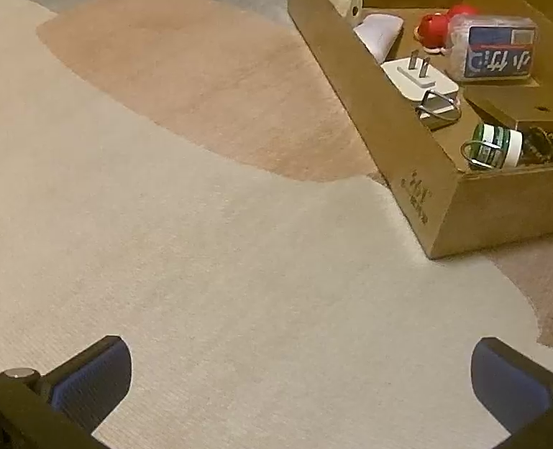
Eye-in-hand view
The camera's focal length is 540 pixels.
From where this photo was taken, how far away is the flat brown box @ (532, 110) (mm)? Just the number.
372
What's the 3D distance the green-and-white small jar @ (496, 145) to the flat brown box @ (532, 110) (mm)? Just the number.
65
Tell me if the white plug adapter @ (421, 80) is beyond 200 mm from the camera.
yes
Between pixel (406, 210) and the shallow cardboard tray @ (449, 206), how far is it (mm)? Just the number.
52
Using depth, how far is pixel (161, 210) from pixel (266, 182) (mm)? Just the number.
69
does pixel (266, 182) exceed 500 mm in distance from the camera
no
